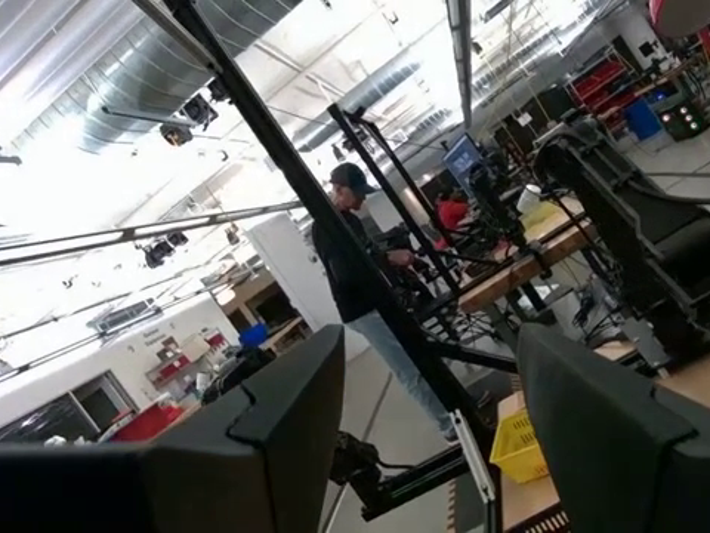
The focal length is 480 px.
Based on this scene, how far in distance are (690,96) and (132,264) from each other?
6.543m

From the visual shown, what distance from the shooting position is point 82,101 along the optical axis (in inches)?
108.50

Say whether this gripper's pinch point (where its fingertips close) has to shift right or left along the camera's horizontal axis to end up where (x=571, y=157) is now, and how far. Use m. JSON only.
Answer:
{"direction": "right", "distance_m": 0.251}

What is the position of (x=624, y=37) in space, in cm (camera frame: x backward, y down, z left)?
(-499.0, -250.8, -296.2)

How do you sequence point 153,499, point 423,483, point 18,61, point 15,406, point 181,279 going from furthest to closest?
point 181,279
point 15,406
point 18,61
point 423,483
point 153,499

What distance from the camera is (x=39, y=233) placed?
3.544 metres

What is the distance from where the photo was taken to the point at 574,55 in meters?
5.030

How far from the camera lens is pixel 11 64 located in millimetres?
2141

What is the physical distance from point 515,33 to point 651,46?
61.76 inches

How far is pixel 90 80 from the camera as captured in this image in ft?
8.721

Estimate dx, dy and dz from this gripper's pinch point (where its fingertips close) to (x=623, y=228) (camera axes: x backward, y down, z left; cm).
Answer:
(-50.1, -6.8, -33.8)

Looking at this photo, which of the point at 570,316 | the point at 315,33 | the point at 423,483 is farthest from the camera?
the point at 315,33

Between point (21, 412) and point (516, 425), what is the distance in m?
5.279

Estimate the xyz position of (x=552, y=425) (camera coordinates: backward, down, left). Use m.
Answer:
(-0.087, 0.030, -0.037)

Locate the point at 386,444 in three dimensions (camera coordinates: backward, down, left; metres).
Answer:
(-3.512, 1.306, -0.240)

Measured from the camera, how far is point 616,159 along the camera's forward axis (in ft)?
1.677

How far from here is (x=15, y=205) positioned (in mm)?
3204

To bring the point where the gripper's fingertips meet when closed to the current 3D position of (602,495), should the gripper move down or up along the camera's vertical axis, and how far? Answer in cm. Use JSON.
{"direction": "down", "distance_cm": 1.7}

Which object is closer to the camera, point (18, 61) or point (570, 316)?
point (18, 61)

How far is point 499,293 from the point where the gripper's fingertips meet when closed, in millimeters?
2000

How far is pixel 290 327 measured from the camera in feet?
19.796

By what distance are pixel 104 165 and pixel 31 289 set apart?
7.225 ft

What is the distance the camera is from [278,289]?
6059mm

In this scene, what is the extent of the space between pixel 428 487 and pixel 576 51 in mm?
5488

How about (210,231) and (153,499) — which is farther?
(210,231)

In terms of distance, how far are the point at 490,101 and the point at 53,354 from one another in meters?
5.174

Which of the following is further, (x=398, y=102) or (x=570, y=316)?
(x=398, y=102)
